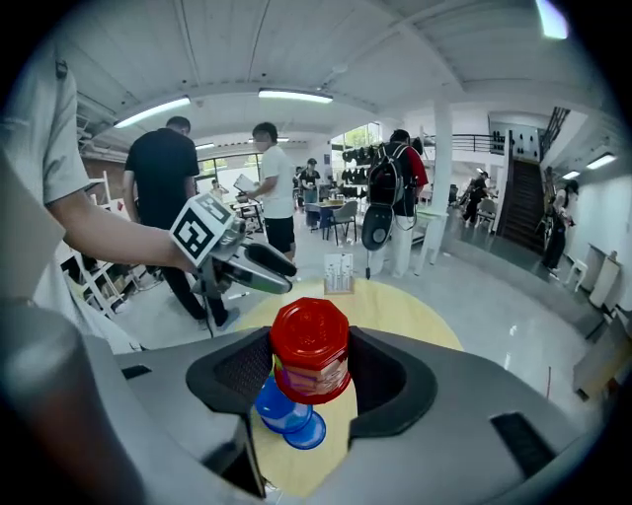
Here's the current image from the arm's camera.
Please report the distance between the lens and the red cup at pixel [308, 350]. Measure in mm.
About 76 millimeters.
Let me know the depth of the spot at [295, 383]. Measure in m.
I'd estimate 0.079 meters.
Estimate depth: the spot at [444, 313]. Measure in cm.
Around 110.8 centimeters.
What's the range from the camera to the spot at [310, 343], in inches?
Somewhere near 3.1 inches.
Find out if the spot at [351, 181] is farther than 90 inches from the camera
yes
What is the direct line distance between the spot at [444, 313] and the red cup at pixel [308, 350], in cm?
About 170.8 centimeters, straight-line.
